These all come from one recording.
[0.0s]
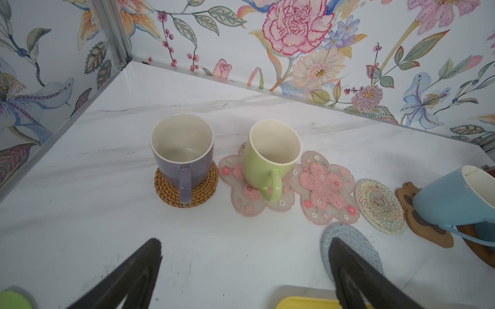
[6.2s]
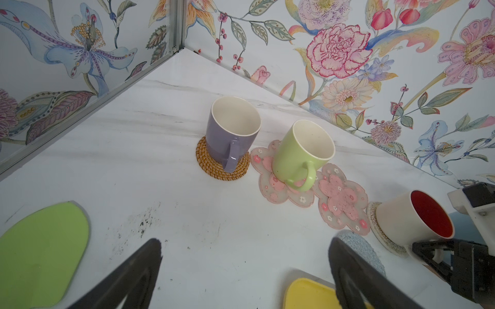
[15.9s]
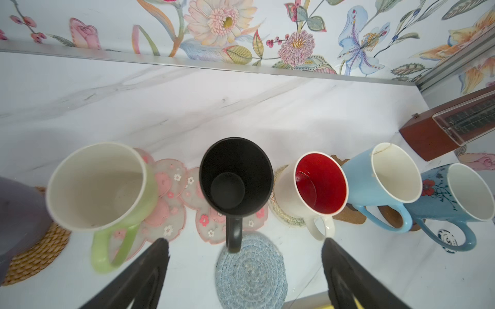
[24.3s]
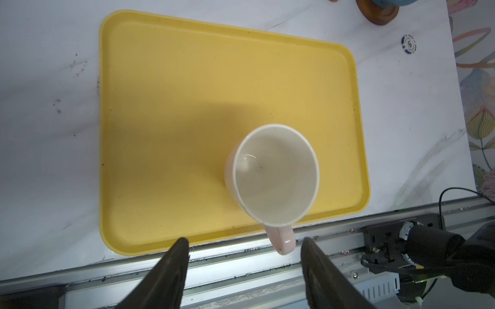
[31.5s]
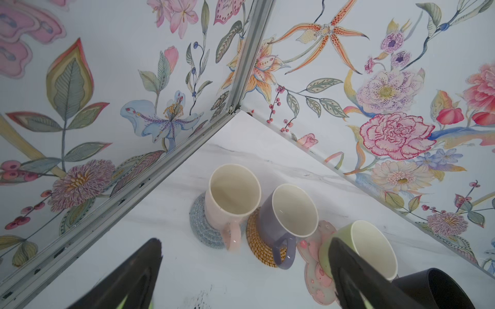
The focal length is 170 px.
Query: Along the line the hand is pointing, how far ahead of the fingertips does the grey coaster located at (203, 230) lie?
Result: roughly 15.7cm
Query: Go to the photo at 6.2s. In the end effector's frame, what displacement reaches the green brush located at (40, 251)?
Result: 21.9cm to the left, 8.7cm down and 6.3cm forward
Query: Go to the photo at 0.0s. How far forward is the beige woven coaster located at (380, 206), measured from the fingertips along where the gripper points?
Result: roughly 20.3cm
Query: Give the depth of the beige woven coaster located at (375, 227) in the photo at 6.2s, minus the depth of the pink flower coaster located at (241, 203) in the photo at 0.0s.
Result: 6.2cm
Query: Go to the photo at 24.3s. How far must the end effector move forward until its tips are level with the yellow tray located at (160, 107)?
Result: roughly 16.1cm
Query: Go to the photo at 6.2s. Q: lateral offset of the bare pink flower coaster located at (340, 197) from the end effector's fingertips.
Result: 21.5cm to the right
